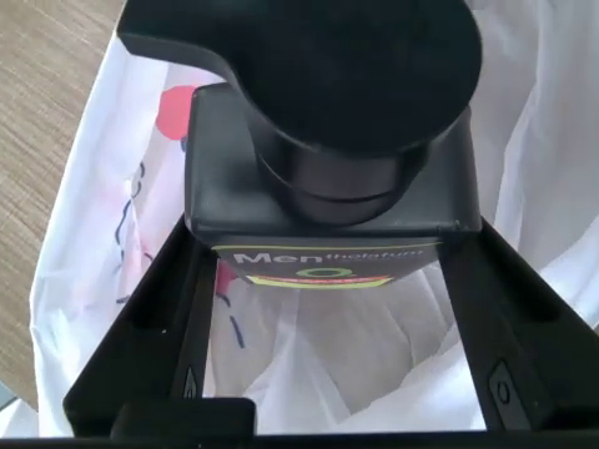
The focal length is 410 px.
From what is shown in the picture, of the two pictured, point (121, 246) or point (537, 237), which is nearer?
point (121, 246)

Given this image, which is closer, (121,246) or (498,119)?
(121,246)

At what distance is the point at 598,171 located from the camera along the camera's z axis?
0.227m

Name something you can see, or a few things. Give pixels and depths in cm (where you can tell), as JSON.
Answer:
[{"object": "bag", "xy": [590, 162], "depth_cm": 22.5}, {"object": "bottle", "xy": [327, 137]}]

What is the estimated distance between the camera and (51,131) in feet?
0.775

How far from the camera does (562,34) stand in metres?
0.210

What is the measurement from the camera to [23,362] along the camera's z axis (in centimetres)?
21.8

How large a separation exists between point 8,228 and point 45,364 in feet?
0.431

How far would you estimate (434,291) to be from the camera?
0.705 feet

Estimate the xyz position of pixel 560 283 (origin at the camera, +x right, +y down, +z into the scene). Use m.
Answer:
(0.095, 0.022, 0.149)

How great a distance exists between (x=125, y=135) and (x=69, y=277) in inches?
2.26

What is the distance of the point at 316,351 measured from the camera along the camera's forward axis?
21.8 cm

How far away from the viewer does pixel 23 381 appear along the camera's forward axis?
21.6 cm

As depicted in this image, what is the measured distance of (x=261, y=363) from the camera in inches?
8.63

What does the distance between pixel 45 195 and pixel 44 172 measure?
14mm

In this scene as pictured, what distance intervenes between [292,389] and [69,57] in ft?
0.773

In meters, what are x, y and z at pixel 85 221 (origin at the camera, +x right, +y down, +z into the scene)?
(-0.079, -0.001, 0.147)
